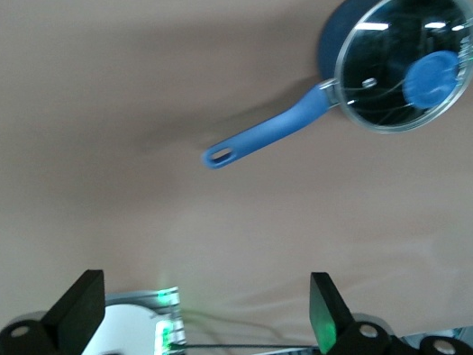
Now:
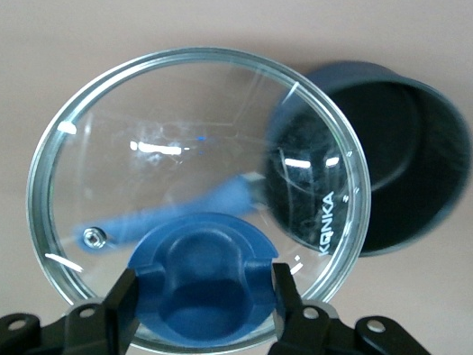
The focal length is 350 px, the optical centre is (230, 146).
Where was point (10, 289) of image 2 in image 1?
[114, 239]
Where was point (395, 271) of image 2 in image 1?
[421, 150]
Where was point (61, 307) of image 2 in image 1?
[159, 245]
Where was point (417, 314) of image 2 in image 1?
[439, 182]
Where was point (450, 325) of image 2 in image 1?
[463, 185]
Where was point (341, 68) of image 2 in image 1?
out of view
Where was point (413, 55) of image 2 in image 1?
out of view
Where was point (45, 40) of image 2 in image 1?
[137, 8]
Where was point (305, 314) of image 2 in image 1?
on the gripper
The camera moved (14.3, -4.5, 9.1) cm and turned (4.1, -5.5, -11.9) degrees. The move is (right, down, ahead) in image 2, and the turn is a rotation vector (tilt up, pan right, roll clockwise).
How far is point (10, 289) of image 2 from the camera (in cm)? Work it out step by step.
Same point in image 1: (114, 239)
Lens distortion: small
Corrected for the turn = (114, 239) rotated by (-4.1, 5.5, 11.9) degrees = (129, 241)
Parallax in x = 129 - 10 = 119 px
Pixels from centre = 129 - 230 = -101 px
Depth = (focal length * move right - pixels from centre * move ahead) / parallax = (350 * 14.3 - (-101) * 9.1) / 119 = (5005 - (-919.1)) / 119 = 5924.1 / 119 = 49.8 cm
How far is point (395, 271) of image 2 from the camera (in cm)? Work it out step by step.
Same point in image 1: (421, 150)
Lens distortion: small
Corrected for the turn = (421, 150) rotated by (-4.1, 5.5, 11.9) degrees = (461, 222)
Parallax in x = 461 - 395 = 66 px
Pixels from centre = 461 - 230 = 231 px
Depth = (focal length * move right - pixels from centre * move ahead) / parallax = (350 * 14.3 - 231 * 9.1) / 66 = (5005 - 2102.1) / 66 = 2902.9 / 66 = 44.0 cm
